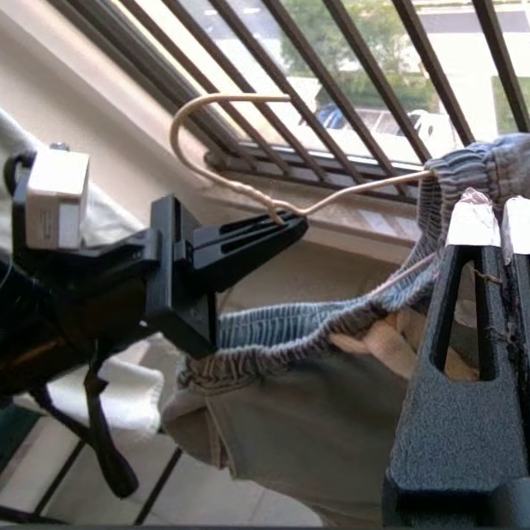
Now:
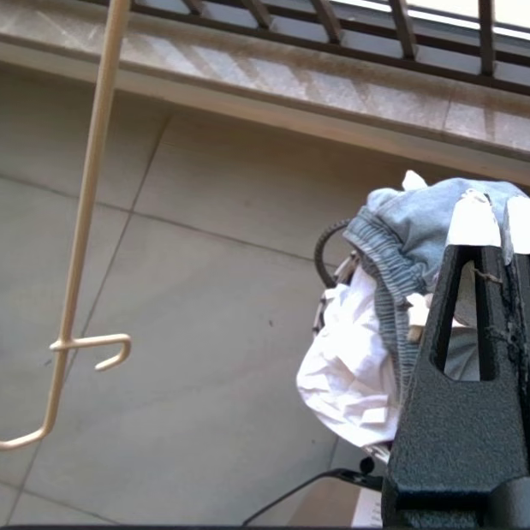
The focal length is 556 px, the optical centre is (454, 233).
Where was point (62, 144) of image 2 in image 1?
[297, 288]
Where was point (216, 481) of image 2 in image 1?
out of view
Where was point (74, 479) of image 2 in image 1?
out of view
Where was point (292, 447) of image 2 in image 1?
out of view
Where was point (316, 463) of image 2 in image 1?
out of view
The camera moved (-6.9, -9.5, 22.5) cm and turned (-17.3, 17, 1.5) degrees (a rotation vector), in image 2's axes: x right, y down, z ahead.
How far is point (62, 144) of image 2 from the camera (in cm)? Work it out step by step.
In image 1: (297, 288)
Lens distortion: too large to triangulate
Depth ≈ 126.8 cm
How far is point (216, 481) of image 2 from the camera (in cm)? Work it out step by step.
In image 1: out of view, so can't triangulate
Depth ≈ 107.2 cm
